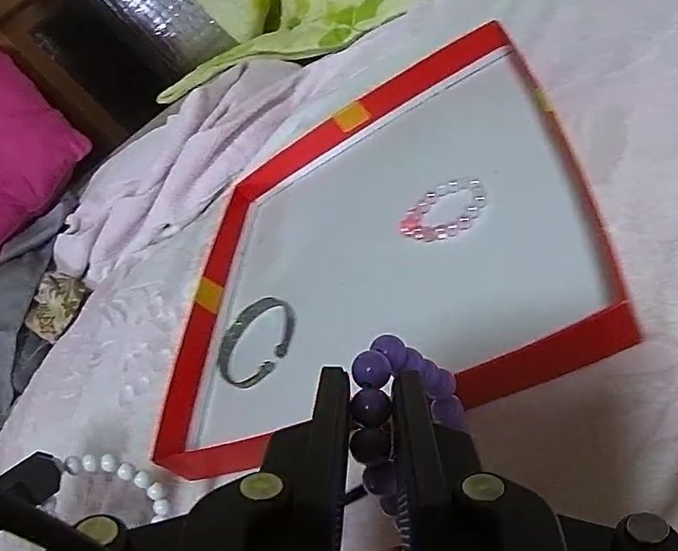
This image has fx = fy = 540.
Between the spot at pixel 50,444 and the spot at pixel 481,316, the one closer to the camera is the spot at pixel 481,316.
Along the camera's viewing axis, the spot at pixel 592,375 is 184 mm out.
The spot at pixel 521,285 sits 228 mm from the camera.
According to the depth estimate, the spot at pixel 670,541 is 62 mm from the camera.
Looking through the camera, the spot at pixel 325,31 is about 676 mm away.
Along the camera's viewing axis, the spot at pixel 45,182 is 822 mm out.
